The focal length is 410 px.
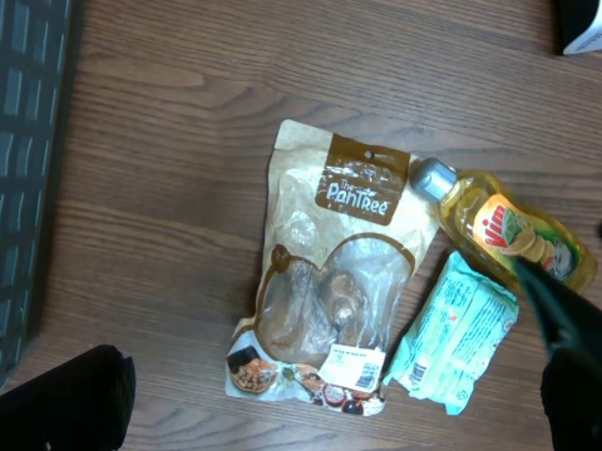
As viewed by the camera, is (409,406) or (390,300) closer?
(390,300)

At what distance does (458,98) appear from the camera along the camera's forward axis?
34.2cm

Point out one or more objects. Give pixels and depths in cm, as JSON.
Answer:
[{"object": "teal packet", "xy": [460, 332], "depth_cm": 33.2}, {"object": "yellow bottle", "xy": [504, 232], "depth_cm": 30.4}, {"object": "brown snack pouch", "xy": [329, 282], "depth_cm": 32.8}]

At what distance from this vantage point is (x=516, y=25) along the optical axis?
33.7 centimetres

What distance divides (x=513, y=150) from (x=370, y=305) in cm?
18.5

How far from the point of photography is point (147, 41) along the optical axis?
13.15 inches

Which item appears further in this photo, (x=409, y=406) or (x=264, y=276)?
(x=409, y=406)

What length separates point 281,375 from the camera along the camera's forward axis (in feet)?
1.090

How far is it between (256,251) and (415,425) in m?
0.219

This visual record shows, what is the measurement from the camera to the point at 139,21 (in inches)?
13.10

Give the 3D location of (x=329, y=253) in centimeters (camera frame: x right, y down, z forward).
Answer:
(2.3, 2.3, 32.9)

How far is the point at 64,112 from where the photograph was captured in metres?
0.324

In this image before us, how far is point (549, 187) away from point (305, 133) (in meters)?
0.224

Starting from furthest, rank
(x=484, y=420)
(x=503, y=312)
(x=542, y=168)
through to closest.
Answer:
(x=484, y=420) → (x=542, y=168) → (x=503, y=312)

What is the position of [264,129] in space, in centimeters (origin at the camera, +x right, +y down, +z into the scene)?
(-3.0, -8.0, 34.2)

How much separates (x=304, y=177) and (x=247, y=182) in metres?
0.051

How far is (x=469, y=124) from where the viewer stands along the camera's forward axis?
0.345 metres

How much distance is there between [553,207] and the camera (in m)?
0.353
